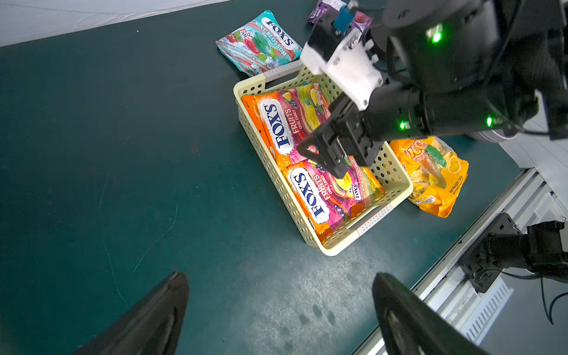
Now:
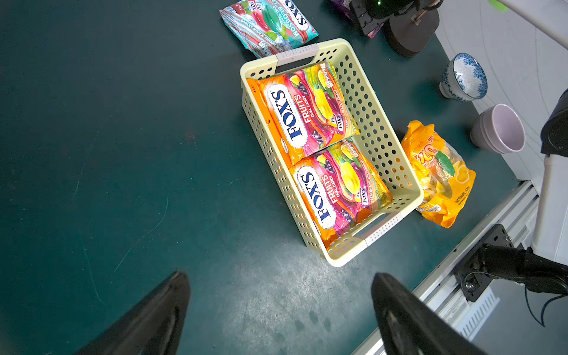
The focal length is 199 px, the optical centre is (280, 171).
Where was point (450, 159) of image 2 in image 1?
[440, 151]
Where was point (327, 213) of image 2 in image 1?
[320, 209]
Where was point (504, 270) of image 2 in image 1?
[513, 258]
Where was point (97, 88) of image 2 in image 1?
[116, 117]
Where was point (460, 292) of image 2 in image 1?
[468, 283]
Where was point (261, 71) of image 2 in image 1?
[252, 88]
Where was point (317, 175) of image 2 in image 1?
[309, 175]
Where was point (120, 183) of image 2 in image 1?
[136, 194]
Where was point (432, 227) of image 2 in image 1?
[431, 219]
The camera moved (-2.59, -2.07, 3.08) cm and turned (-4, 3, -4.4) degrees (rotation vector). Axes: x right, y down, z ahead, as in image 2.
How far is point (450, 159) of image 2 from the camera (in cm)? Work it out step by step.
Same point in image 1: (440, 151)
Lens distortion: small
With the camera's turn undone = (440, 151) rotated by (4, -3, 4.4) degrees = (426, 150)
Parallax in x = 426 - 450 = -24 px
Pixels from centre = 426 - 280 = 146 px
Depth = (focal length × move right - pixels from centre × move ahead) / parallax = (199 × (-2.59) - 146 × 3.08) / (-24) = (-515.41 - 449.68) / (-24) = -965.09 / (-24) = 40.2 cm
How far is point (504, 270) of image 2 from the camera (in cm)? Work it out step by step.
Same point in image 1: (513, 258)
Lens distortion: small, but non-square pixels can throw off triangulation
Depth ≈ 38.7 cm
